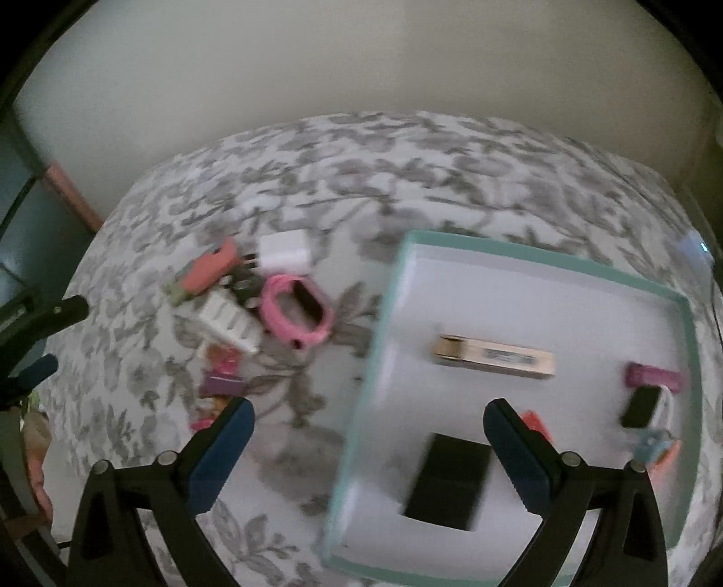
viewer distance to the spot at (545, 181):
0.240m
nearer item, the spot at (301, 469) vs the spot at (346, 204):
the spot at (301, 469)
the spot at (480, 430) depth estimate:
0.158m
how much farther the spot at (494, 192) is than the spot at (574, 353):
0.077m
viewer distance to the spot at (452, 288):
0.203m
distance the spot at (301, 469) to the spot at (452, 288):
0.171m
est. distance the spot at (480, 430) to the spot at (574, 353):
0.093m
